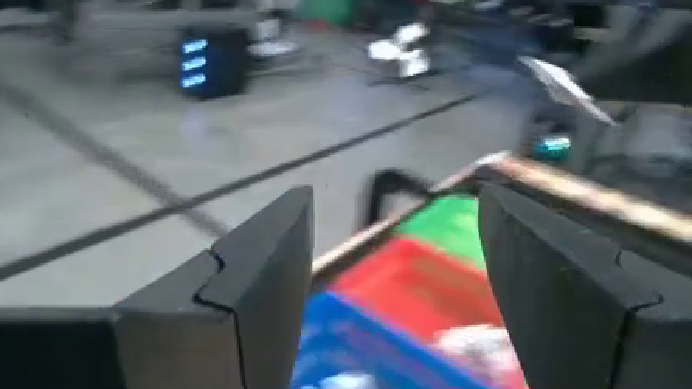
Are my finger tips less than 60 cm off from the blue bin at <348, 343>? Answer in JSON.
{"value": true}

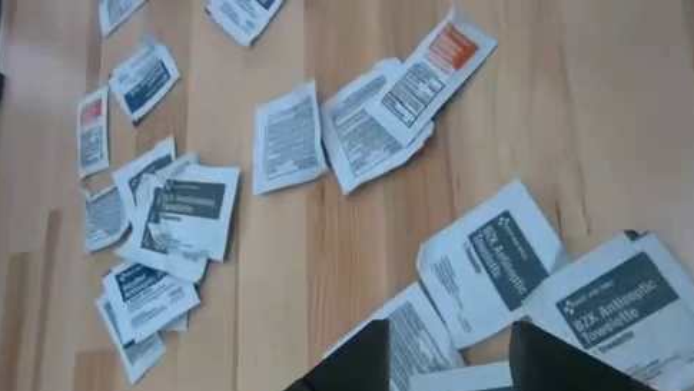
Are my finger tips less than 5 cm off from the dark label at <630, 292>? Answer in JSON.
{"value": false}

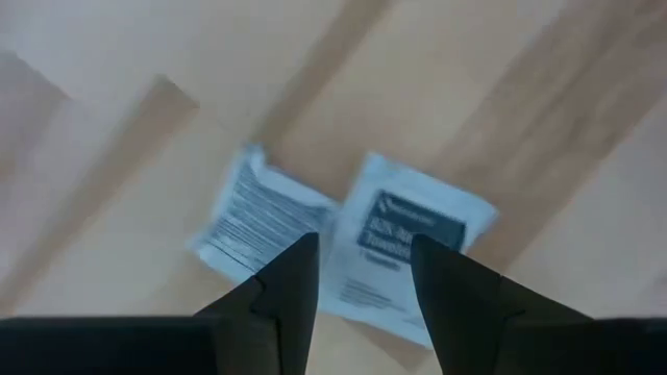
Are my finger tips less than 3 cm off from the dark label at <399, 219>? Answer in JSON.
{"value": true}

